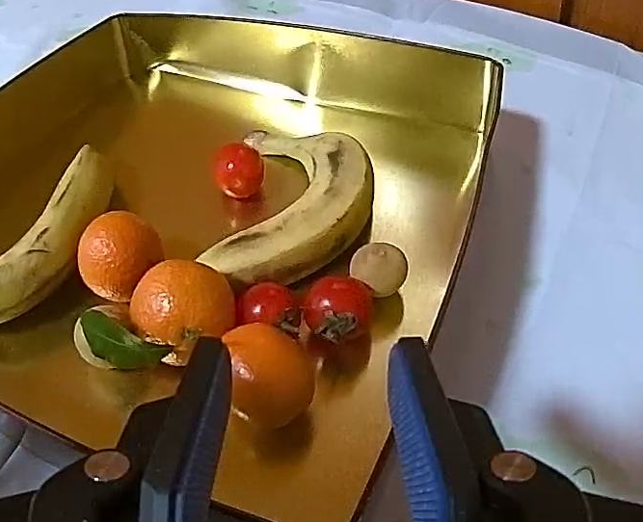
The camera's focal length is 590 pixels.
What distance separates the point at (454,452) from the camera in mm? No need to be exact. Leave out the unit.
86
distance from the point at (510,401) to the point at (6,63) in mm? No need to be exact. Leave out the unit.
484
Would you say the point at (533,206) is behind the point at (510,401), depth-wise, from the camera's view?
yes
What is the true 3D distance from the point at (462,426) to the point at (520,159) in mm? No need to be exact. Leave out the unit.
276
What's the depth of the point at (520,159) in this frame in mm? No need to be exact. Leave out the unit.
338
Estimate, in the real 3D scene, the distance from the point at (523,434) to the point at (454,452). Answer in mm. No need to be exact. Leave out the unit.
149
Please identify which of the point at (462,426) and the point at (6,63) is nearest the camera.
point at (462,426)
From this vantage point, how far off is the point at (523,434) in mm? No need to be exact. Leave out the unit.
217
